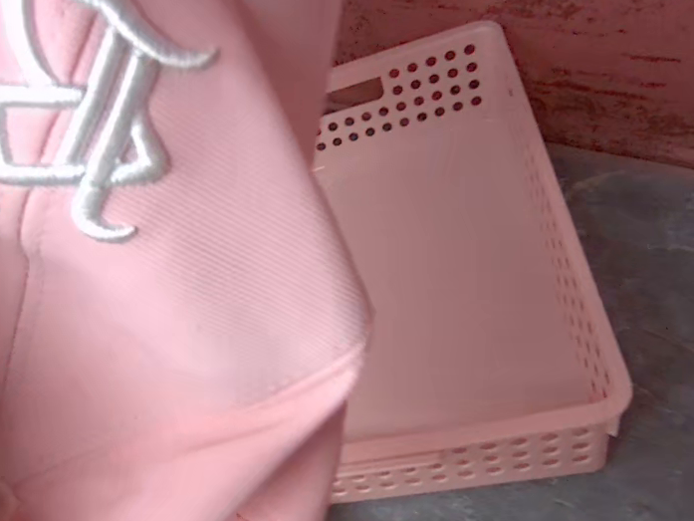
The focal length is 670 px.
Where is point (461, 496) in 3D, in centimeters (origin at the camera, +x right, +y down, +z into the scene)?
(6.4, 13.2, 41.2)

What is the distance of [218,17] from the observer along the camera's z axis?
12.6cm

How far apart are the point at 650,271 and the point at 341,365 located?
0.385 m

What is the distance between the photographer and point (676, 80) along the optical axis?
519 millimetres

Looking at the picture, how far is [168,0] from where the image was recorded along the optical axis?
11.9 centimetres

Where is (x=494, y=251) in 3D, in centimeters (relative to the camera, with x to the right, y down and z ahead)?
(10.0, -0.4, 51.7)

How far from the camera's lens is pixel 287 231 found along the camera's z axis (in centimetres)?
14.2

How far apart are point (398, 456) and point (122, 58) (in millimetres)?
275

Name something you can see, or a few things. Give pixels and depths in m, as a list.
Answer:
- pink perforated basket (460, 268): 0.516 m

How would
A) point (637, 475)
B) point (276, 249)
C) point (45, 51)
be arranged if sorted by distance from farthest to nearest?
point (637, 475) > point (276, 249) > point (45, 51)

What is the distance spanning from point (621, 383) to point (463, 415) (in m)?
0.116

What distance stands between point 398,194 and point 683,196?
0.647 ft

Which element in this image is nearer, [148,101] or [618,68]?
[148,101]

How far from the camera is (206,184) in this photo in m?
0.130

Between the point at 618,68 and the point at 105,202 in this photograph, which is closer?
the point at 105,202

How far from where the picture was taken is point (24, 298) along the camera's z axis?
0.432ft

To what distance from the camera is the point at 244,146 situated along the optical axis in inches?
5.25

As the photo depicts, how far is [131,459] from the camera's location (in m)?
0.157
